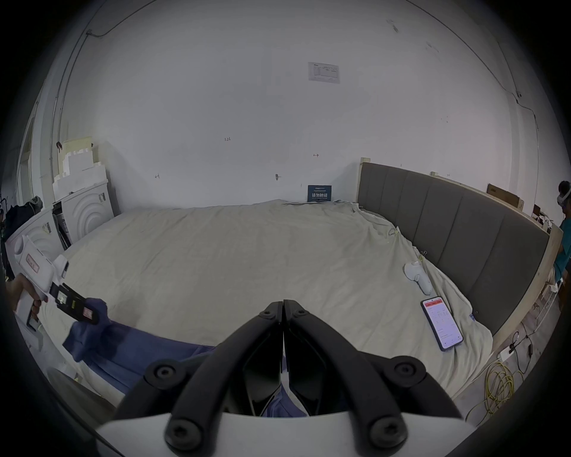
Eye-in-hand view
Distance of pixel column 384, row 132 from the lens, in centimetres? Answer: Approx. 101.4 centimetres
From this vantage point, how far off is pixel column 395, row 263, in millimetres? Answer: Approx. 489 millimetres
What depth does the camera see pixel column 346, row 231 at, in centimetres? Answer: Approx. 70.6 centimetres
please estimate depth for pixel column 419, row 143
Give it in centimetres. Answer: Approx. 103.0 centimetres
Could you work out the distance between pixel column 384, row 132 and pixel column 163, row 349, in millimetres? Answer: Approx. 1618 millimetres
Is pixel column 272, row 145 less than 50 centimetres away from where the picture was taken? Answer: No
